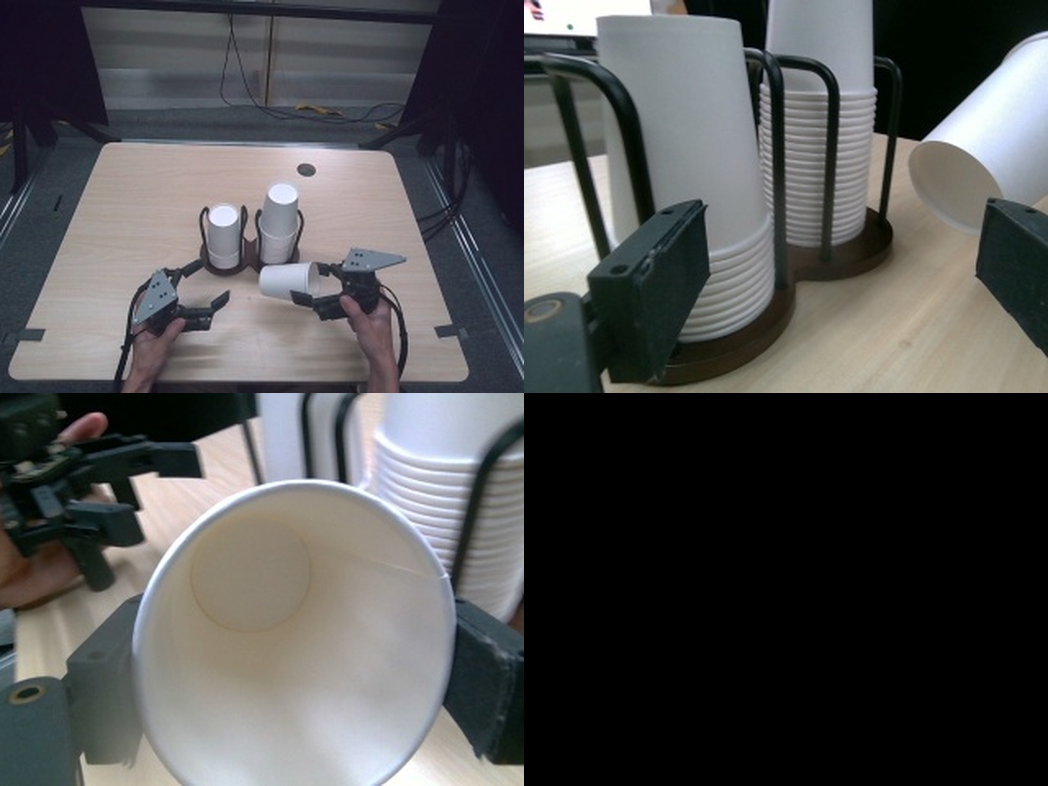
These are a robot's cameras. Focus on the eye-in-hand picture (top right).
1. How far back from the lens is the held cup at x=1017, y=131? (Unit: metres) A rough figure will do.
The camera is 0.14 metres from the held cup at x=1017, y=131.
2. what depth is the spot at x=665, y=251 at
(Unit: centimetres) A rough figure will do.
Approximately 7 centimetres.
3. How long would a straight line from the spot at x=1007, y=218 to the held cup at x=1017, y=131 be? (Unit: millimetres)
Around 86 millimetres, point to point.
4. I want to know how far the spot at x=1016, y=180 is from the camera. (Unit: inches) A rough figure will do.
6 inches or so.
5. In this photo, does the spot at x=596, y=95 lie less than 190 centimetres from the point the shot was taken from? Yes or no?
Yes.
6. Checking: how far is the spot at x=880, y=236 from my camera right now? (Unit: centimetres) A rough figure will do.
About 25 centimetres from the camera.
